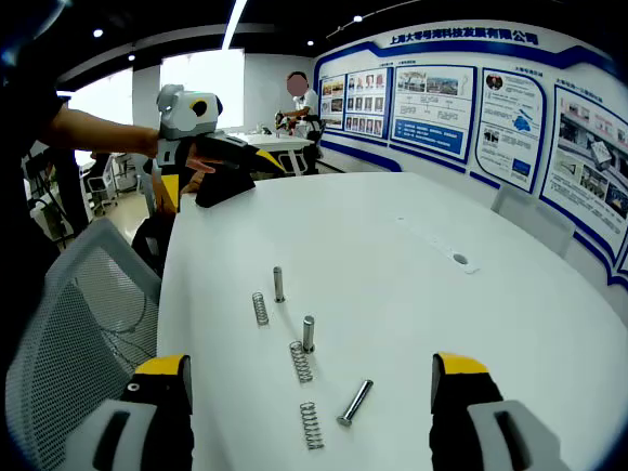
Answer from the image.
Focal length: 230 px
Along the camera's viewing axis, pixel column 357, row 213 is 615 millimeters out.
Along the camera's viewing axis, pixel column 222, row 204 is 660 millimeters out.
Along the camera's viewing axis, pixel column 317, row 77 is 3964 millimeters out.
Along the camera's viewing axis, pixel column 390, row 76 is 2363 millimeters out.
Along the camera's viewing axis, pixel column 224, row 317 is 289 millimeters out.
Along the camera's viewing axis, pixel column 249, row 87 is 3732 millimeters out.
